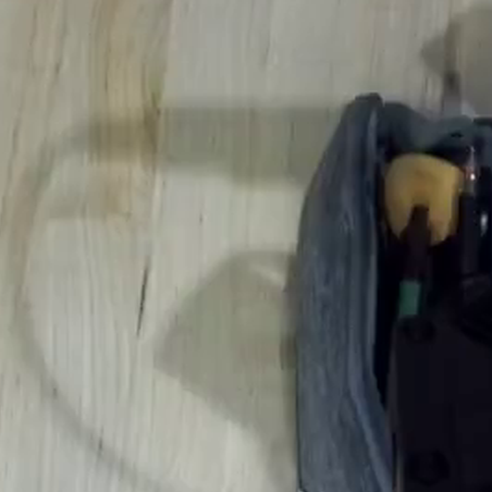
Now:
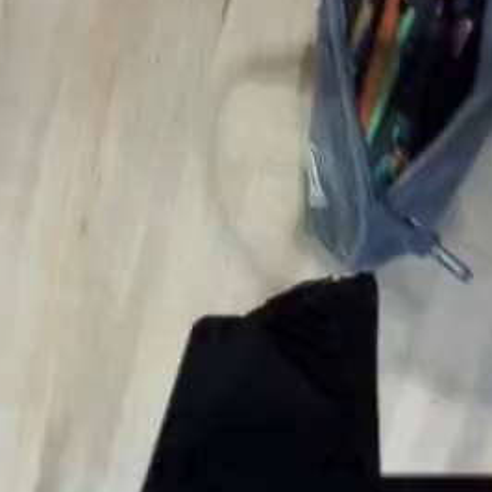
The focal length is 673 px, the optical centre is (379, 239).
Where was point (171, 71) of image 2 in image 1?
[75, 402]
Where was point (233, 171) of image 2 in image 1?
out of view
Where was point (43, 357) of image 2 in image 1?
out of view
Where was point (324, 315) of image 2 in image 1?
on the gripper
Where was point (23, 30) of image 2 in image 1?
out of view
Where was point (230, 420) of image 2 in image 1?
on the gripper
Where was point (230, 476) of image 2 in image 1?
on the gripper
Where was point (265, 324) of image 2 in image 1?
on the gripper
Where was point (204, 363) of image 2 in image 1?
on the gripper
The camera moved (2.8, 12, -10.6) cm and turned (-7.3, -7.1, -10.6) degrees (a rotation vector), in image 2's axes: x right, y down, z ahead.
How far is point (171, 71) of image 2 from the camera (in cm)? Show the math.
In image 1: (75, 402)
Lens distortion: small
Corrected for the turn = (75, 402) rotated by (7.3, 7.1, 10.6) degrees = (159, 261)
Shift in y = 261 - 71 = 190 px
Pixels from centre = 261 - 239 = 22 px
Depth = (focal length * move down - pixels from centre * move ahead) / shift = (673 * 12 - 22 * (-10.6)) / 190 = (8076 - (-233.2)) / 190 = 8309.2 / 190 = 43.7 cm
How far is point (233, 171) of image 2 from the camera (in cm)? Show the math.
In image 1: out of view, so can't triangulate
Depth ~ 44.2 cm
